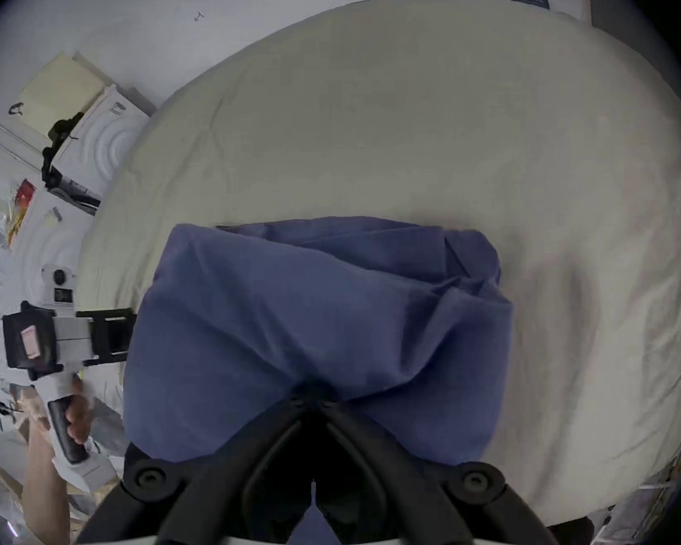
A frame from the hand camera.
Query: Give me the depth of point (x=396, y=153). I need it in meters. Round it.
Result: 0.15
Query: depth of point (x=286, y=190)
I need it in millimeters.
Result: 171
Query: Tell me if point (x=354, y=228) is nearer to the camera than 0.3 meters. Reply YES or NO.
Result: YES
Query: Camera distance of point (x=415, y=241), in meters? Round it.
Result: 0.12
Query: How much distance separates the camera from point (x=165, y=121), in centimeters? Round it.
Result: 50
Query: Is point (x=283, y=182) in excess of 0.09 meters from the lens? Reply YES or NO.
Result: YES
